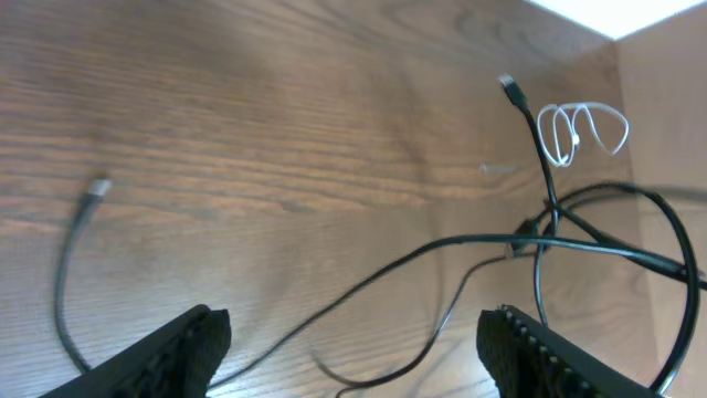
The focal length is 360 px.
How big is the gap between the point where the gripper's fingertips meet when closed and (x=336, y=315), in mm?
293

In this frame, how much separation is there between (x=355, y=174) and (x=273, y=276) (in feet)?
0.467

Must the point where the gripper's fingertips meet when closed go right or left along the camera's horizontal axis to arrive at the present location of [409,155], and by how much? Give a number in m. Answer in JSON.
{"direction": "right", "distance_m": 0.067}

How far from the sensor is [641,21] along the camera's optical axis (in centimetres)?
76.8

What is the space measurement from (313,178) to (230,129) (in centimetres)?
9.4

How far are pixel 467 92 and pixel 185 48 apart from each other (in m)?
0.378

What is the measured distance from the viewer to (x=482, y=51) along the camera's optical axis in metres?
0.552

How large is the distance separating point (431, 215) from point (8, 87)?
413 mm

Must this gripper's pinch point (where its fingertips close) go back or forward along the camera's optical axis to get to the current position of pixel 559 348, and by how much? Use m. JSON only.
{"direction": "back", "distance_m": 0.023}

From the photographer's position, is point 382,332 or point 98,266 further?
point 382,332

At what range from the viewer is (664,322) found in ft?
2.591

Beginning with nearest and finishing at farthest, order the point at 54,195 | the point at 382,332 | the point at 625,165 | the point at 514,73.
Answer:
the point at 54,195 < the point at 382,332 < the point at 514,73 < the point at 625,165

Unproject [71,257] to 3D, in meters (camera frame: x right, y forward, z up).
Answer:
(-0.209, 0.261, -0.042)

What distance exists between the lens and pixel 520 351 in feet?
0.263

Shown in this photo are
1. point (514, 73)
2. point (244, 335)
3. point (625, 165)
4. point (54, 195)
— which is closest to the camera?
point (54, 195)

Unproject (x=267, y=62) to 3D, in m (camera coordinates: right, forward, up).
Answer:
(-0.089, 0.359, 0.137)

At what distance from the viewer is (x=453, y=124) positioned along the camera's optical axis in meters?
0.499

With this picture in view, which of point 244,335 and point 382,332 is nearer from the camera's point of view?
point 244,335

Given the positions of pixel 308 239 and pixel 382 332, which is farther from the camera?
pixel 382 332

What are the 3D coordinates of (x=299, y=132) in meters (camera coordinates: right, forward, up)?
(-0.058, 0.371, 0.069)

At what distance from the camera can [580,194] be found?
660 millimetres

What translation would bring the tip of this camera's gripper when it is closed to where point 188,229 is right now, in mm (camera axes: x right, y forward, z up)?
(-142, 210, 8)

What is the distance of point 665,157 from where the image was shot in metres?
0.773

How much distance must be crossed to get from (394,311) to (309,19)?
34.0cm

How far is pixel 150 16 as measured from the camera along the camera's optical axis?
304 millimetres

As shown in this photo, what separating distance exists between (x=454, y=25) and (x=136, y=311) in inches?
20.71

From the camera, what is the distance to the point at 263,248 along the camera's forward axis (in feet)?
1.112
